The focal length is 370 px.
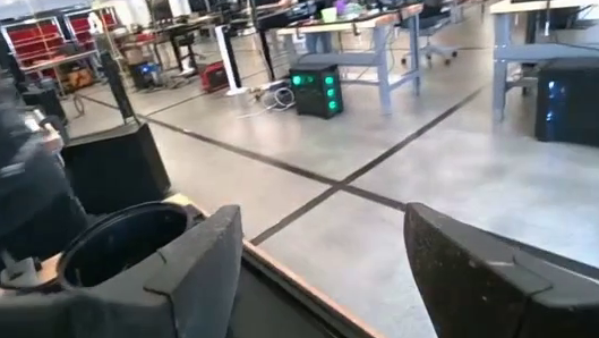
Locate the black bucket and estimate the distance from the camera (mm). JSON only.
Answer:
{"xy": [130, 245], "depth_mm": 557}

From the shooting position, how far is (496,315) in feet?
0.223

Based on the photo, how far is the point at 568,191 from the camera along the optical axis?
195.4cm

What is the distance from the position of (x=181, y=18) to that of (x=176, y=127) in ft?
7.383

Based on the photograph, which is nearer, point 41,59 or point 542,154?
point 542,154

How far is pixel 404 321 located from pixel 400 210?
2.499 feet

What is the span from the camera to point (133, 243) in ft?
1.831

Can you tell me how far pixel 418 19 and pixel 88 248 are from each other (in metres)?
3.971

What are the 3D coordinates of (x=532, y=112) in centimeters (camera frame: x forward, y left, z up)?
(290.3, -181.7, 43.9)

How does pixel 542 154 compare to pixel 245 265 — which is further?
pixel 542 154

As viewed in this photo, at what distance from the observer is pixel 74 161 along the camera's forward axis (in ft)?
7.793

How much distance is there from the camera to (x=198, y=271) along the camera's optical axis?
69 mm

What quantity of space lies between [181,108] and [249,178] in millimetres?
2749

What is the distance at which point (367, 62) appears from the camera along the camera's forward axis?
3.388 meters

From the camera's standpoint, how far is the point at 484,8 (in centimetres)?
585.8

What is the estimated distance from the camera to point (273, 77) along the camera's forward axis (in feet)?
14.927

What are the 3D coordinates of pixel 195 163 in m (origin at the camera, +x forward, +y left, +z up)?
(3.230, 0.930, 0.047)

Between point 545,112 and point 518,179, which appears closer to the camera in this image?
point 518,179
